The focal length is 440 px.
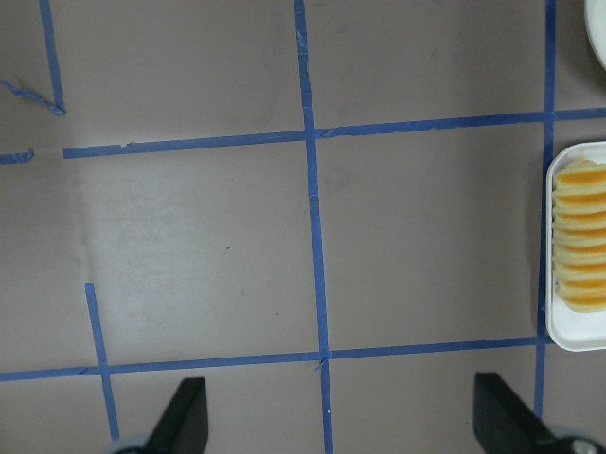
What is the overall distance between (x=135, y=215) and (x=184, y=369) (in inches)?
7.05

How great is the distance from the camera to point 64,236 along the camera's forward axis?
46.2cm

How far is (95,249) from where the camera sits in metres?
0.464

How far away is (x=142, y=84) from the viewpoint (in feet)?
1.422

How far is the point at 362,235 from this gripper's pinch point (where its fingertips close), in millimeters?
309

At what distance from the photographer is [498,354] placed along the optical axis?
486mm

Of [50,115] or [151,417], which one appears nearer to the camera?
[50,115]

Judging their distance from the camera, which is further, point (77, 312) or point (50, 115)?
point (77, 312)

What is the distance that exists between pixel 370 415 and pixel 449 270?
0.188 m

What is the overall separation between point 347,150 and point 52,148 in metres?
0.299

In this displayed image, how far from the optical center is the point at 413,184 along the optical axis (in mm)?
451

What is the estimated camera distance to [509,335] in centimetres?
48.2

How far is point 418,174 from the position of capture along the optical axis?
449mm

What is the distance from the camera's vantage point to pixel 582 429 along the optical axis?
1.651 ft

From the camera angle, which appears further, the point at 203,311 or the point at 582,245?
the point at 203,311

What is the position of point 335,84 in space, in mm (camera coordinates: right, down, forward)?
(30, -140, 433)

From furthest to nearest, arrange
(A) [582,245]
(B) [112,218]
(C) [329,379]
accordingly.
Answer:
(C) [329,379] → (B) [112,218] → (A) [582,245]

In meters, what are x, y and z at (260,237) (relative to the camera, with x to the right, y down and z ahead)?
(-0.046, 0.011, 0.462)

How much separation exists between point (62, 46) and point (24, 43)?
0.126 ft

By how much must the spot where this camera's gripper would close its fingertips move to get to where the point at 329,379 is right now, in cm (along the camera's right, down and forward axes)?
(1.6, 11.3, 33.2)

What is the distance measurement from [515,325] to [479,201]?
145 millimetres

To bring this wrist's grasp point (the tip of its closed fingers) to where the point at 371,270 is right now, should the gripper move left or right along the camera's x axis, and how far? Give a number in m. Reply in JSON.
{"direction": "right", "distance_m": 0.059}

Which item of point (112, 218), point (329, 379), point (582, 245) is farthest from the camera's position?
point (329, 379)

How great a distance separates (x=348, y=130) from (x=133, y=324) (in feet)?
1.019

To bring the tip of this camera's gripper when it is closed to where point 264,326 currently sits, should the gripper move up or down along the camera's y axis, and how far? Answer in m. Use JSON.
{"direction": "down", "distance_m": 0.051}

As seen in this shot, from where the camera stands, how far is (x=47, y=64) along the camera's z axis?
16.92 inches

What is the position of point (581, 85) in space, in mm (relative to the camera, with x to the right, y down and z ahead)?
(273, -140, 432)
